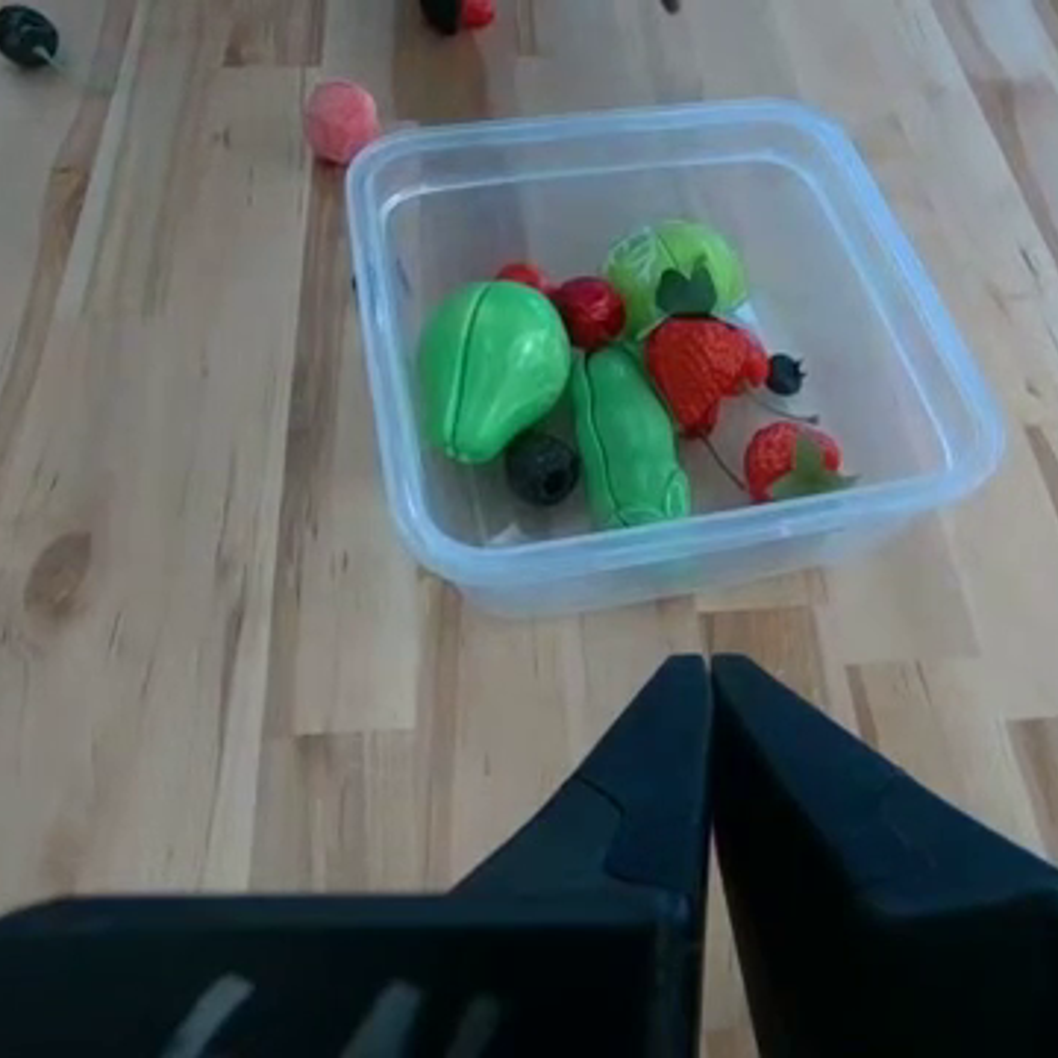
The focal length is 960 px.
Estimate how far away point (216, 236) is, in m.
0.375
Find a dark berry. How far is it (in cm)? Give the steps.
Position in the image: (539, 459)
Edges: (506, 468), (580, 468)
Span in pixels = 580 - 506 = 74 px
Actual span ≈ 2.5 cm
Depth = focal length * actual span / span in pixels = 960 * 2.5 / 74 = 32.4 cm
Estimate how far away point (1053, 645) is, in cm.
31.4
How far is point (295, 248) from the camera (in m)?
0.375
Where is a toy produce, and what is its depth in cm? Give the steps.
Position in the image: (495, 348)
Edges: (496, 283), (496, 454)
Span in pixels = 454 - 283 = 171 px
Actual span ≈ 5.5 cm
Depth = focal length * actual span / span in pixels = 960 * 5.5 / 171 = 30.9 cm
